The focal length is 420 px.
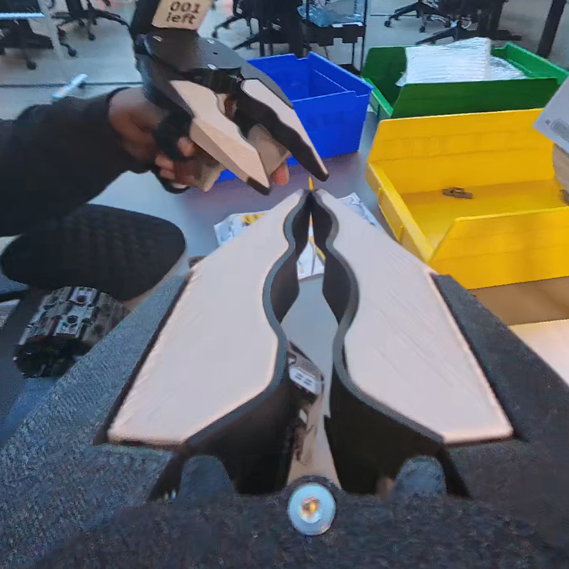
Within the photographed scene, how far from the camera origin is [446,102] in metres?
0.596

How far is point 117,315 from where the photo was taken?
27.2cm

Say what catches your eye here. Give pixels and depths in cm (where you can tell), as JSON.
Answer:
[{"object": "blue bin", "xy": [318, 93]}, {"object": "yellow bin", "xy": [494, 245], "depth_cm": 36.6}, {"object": "black brick assembly", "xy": [65, 331], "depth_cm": 23.8}, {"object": "green bin", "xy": [466, 85], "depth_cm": 57.7}]

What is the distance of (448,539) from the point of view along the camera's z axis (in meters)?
0.052

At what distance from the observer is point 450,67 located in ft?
2.115

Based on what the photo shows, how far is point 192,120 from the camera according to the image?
0.255 metres

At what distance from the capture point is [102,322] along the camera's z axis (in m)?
0.257

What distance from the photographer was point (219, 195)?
564mm

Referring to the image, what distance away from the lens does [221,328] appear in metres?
0.085
